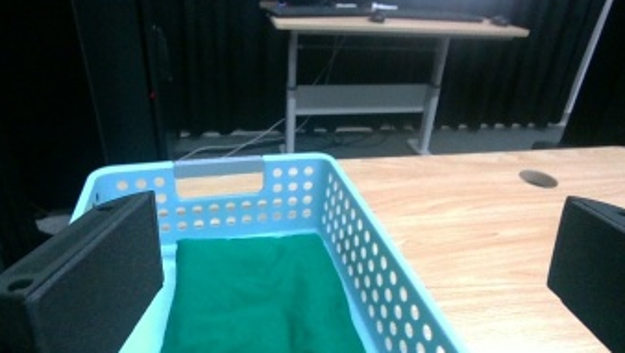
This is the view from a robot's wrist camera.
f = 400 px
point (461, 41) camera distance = 227.5 centimeters.
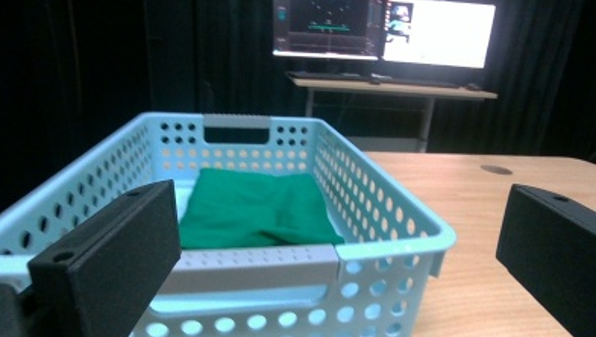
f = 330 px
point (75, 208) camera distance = 20.6 centimeters.
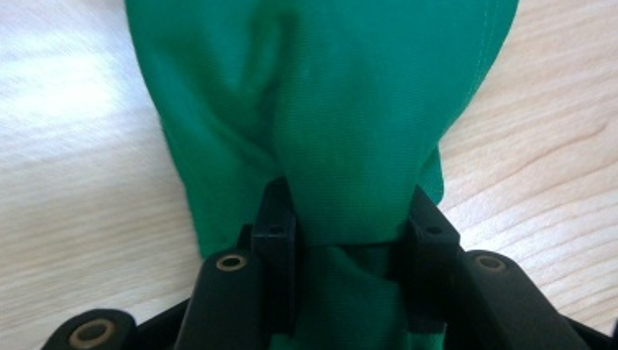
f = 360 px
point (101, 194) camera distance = 11.3 centimeters.
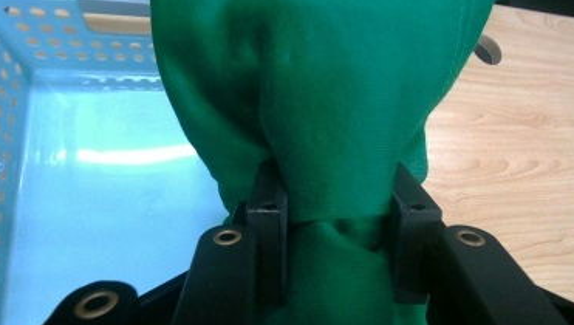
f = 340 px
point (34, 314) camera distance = 24.7 centimeters.
